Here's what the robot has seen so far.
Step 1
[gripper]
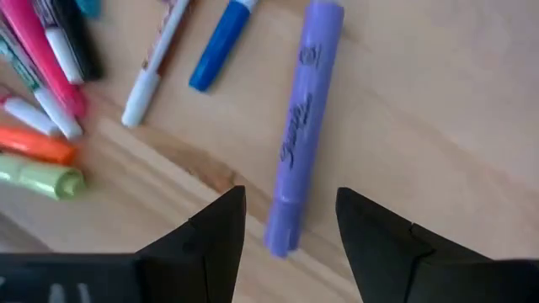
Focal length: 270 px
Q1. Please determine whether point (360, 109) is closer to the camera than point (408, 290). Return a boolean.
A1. False

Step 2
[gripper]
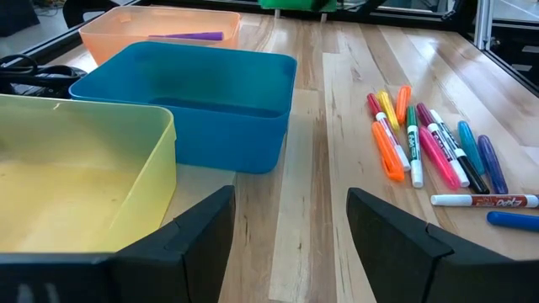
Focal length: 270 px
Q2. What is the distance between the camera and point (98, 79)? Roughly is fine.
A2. Its depth is about 25 cm.

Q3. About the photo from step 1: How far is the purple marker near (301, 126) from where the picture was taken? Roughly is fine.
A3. The camera is 13 cm from the purple marker near (301, 126).

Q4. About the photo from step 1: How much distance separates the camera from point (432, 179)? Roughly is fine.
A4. Close to 14 cm.

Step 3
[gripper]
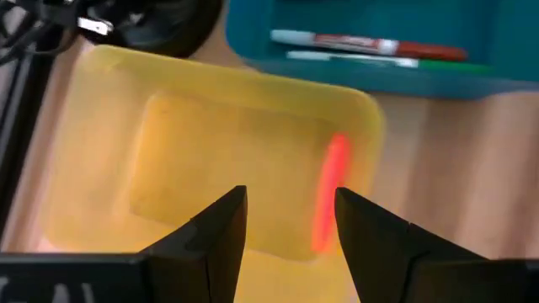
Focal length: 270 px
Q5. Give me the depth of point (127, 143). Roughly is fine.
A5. The camera is 23 cm from point (127, 143).

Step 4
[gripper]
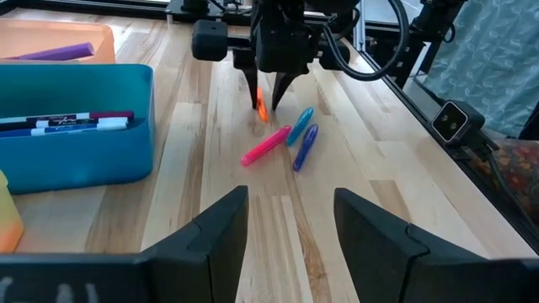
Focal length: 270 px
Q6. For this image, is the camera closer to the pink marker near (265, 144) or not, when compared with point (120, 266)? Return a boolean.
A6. False

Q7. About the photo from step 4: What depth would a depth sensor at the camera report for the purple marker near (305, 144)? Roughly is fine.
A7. It's 33 cm away.

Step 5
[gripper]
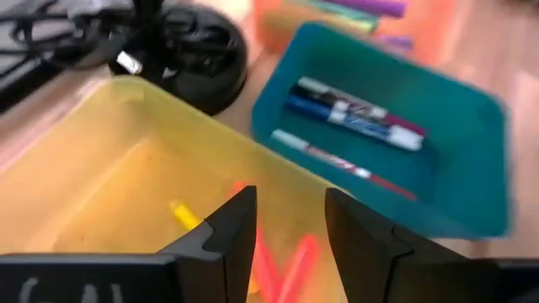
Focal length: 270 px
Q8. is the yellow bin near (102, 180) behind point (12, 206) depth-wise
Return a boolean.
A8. True

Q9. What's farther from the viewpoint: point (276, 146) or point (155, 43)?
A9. The more distant is point (155, 43).

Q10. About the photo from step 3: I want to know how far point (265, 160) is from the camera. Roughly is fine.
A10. Its depth is about 21 cm.

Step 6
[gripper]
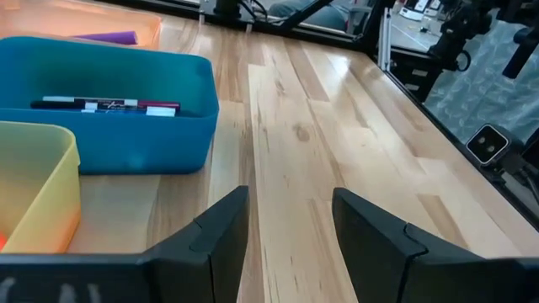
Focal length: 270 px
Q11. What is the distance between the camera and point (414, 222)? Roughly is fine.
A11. About 27 cm from the camera.

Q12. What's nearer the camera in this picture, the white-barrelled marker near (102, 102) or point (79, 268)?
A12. Closer: point (79, 268)

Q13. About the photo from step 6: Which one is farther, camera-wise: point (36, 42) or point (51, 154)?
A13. The more distant is point (36, 42).

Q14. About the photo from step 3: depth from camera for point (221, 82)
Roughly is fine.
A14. Depth: 17 cm.

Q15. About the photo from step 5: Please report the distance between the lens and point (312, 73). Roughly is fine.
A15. Around 27 cm.

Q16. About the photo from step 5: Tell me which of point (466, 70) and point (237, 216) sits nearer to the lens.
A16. It's point (237, 216).

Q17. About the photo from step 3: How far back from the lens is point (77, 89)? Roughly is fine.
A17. Around 17 cm.

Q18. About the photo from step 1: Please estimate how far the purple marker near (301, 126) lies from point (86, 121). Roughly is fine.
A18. Best guess: 13 cm.

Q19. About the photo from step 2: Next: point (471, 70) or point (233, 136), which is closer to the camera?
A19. That's point (233, 136).

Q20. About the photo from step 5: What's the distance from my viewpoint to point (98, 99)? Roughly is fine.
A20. Roughly 17 cm.

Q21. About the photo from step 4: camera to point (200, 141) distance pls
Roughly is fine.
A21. It's 33 cm away.

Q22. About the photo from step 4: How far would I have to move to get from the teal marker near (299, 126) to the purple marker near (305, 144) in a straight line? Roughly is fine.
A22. The distance is about 4 cm.

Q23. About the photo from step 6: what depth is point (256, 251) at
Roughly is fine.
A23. Maybe 21 cm.

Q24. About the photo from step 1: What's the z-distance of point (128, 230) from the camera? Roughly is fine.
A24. About 16 cm.

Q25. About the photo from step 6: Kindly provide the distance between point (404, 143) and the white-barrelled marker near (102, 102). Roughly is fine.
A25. Roughly 39 cm.

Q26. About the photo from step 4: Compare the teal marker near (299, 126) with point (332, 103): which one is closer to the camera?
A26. Closer: the teal marker near (299, 126)

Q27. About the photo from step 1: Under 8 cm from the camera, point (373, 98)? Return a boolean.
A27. False

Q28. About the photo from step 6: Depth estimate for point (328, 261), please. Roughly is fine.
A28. The camera is 22 cm from point (328, 261).

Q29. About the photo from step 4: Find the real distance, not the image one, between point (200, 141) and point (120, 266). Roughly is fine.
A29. ~30 cm

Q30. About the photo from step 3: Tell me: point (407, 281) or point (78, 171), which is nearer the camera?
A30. Point (407, 281) is closer.

